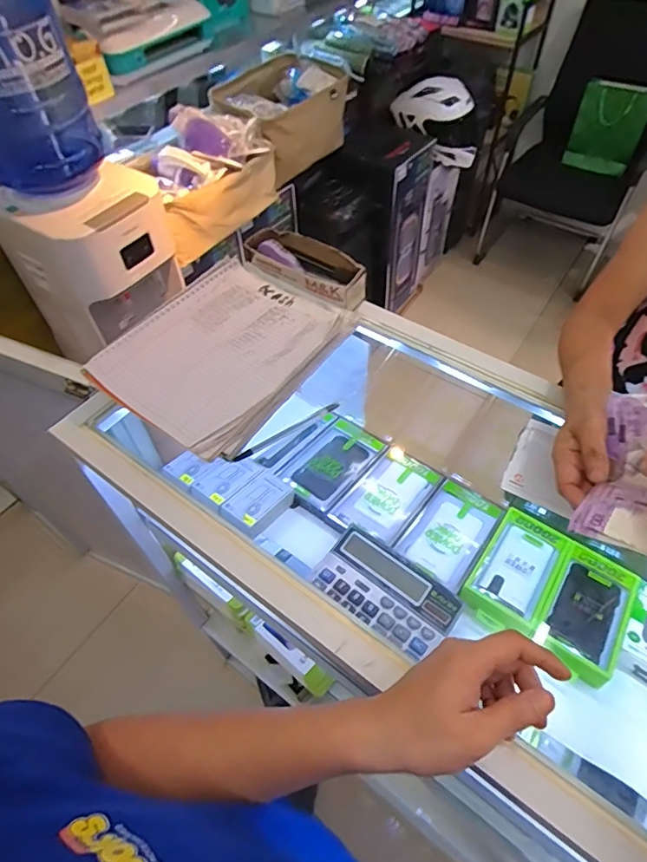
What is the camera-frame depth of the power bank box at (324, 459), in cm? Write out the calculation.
Edges: (362, 429), (298, 496)
Actual size across the line of sight: about 15.7 cm
Apparent size = sqrt((362 - 298)^2 + (496 - 429)^2) = 93 px
Focal length: about 500 px
Depth = focal length * actual size / apparent size = 500 * 15.7 / 93 = 84.4 cm
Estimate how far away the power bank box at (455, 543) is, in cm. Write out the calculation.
Edges: (477, 494), (425, 573)
Actual size across the line of sight: about 14.4 cm
Apparent size = sqrt((477 - 425)^2 + (573 - 494)^2) = 95 px
Depth = focal length * actual size / apparent size = 500 * 14.4 / 95 = 75.8 cm
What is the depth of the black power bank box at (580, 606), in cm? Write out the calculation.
Edges: (621, 566), (572, 677)
Actual size across the line of sight: about 16.4 cm
Apparent size = sqrt((621 - 572)^2 + (677 - 566)^2) = 121 px
Depth = focal length * actual size / apparent size = 500 * 16.4 / 121 = 67.8 cm
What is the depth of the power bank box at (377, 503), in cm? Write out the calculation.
Edges: (402, 452), (343, 529)
Actual size across the line of sight: about 15.8 cm
Apparent size = sqrt((402 - 343)^2 + (529 - 452)^2) = 97 px
Depth = focal length * actual size / apparent size = 500 * 15.8 / 97 = 81.4 cm
